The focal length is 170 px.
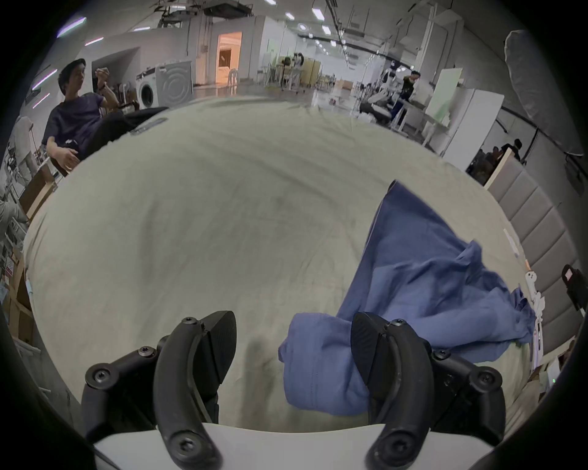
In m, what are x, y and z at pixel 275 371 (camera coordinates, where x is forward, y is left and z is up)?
(0.107, 0.014, -0.104)

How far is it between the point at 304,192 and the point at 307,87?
21.953 ft

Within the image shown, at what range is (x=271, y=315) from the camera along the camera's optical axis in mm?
135

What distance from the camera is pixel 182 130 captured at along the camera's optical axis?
356 mm

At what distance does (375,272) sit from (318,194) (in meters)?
0.133

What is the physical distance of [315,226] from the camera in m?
0.203

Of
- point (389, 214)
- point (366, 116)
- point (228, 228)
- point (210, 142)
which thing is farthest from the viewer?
point (366, 116)

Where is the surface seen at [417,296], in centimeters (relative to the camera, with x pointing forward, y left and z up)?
(15.5, -13.6, -6.7)

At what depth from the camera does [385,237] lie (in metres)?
0.202

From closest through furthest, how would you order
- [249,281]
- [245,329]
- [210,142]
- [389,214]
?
[245,329] < [249,281] < [389,214] < [210,142]

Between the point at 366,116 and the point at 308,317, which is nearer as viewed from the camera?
the point at 308,317

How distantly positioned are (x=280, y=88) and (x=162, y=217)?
18.895ft

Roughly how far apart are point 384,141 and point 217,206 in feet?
1.983

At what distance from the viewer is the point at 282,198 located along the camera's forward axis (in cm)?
22.4

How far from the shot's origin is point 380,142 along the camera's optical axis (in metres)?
0.496

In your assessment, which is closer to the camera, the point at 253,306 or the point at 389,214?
the point at 253,306

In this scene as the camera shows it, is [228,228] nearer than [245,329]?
No

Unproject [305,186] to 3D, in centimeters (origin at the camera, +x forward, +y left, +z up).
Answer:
(24.9, -1.6, 7.2)

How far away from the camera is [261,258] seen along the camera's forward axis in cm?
16.7

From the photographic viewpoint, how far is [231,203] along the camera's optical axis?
0.678 feet

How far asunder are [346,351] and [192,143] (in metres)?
0.433

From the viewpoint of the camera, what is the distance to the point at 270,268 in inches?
6.38

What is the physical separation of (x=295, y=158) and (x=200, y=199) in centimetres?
18.5
